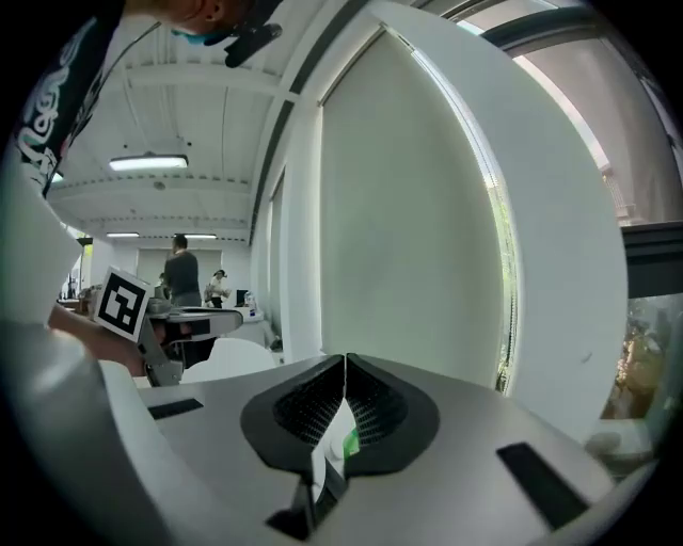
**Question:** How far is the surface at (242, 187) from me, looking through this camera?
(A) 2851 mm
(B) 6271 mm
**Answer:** (A) 2851 mm

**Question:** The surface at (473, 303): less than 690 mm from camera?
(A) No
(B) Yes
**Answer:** (B) Yes

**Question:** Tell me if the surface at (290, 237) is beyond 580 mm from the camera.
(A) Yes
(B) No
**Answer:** (A) Yes

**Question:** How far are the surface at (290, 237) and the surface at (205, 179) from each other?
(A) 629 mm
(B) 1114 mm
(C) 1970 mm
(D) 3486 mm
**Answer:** (D) 3486 mm

